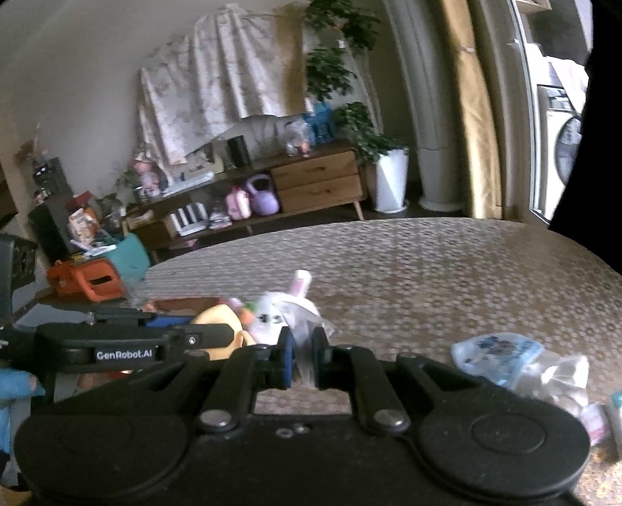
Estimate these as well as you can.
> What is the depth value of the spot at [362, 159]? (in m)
Around 1.637 m.
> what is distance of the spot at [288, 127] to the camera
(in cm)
Somewhere near 170.8 cm.
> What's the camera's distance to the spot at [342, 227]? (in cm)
72.9 cm, roughly.
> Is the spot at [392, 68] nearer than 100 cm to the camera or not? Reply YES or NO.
NO
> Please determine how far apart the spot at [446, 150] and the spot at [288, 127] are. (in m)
Straight line: 0.954 m.
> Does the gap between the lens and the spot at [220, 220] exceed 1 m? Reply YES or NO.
YES
